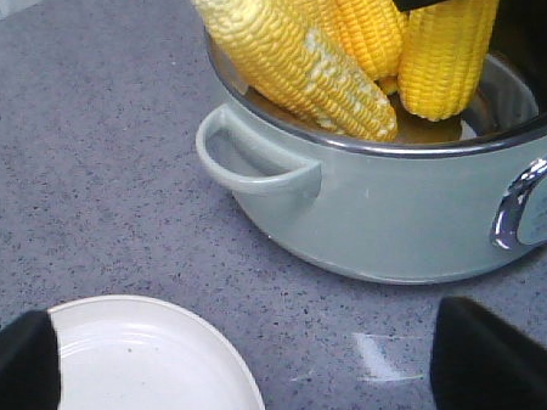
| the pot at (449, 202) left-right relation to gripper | Right. |
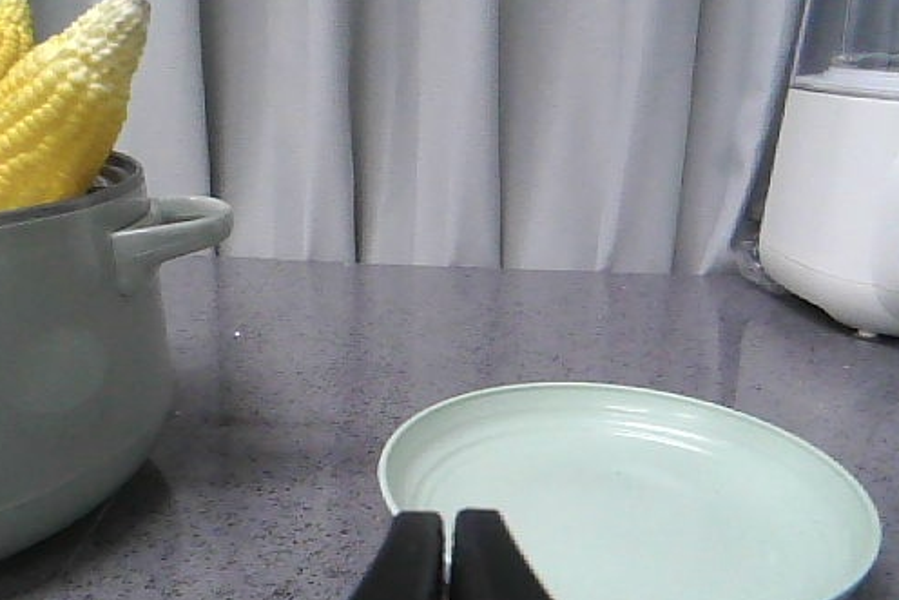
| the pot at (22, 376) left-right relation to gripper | Left. |
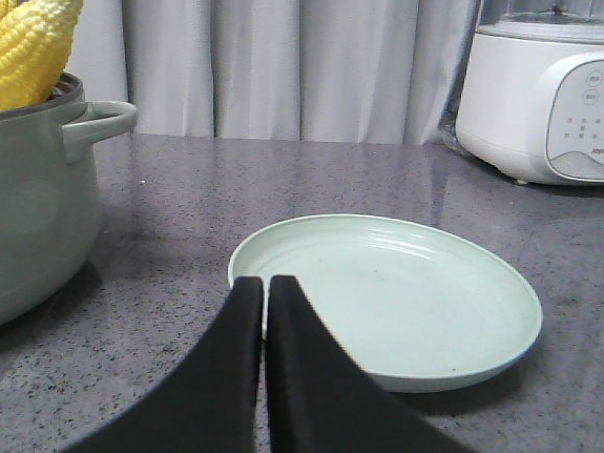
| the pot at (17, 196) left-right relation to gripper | Left. |
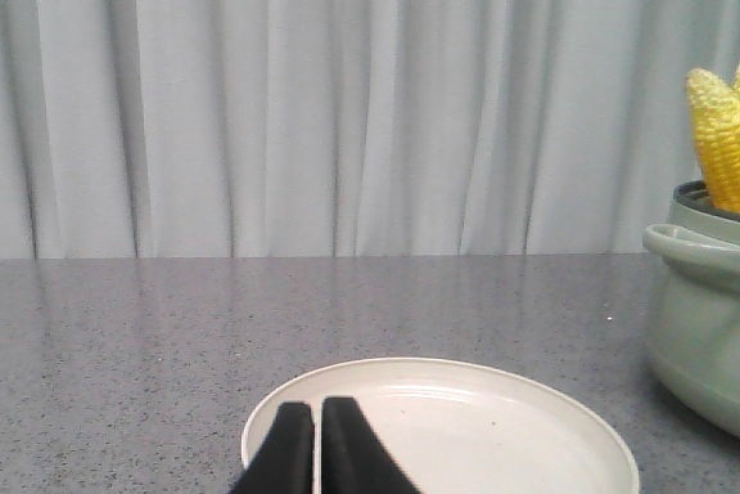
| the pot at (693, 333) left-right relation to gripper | Right. |
